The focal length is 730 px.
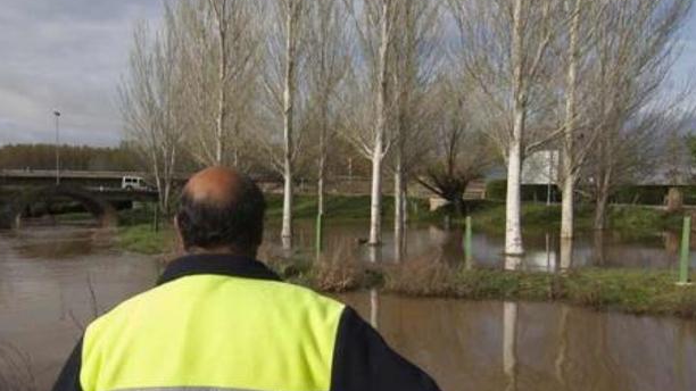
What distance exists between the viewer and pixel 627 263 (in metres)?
19.3

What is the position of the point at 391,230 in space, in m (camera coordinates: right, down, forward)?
(2.11, 1.70, 35.86)

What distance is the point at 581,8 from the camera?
1941 centimetres

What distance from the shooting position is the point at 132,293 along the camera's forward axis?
15157 millimetres

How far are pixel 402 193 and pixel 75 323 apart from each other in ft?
50.6

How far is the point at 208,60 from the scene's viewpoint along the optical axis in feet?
85.4

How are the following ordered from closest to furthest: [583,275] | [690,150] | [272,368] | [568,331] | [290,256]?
1. [272,368]
2. [568,331]
3. [583,275]
4. [290,256]
5. [690,150]

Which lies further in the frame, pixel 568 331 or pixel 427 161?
pixel 427 161

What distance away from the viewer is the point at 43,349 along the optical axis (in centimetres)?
995

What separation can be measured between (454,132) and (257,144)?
1336 centimetres

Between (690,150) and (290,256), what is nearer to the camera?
(290,256)

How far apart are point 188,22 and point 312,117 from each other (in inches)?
227

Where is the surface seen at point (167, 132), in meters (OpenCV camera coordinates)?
(-9.33, -3.27, 37.56)

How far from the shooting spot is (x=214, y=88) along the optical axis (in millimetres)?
26001

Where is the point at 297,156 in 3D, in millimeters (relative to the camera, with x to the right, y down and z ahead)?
(-1929, -1483, 27776)

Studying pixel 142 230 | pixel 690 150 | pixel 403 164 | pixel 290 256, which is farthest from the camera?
pixel 690 150

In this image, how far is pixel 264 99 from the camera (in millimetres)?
25458

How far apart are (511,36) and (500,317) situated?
8621 mm

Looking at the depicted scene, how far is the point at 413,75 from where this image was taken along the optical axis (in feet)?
76.2

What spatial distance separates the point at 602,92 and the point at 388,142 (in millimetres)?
6469

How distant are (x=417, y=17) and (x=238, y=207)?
71.0ft

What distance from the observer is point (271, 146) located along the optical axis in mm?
26167

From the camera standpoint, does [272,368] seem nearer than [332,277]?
Yes
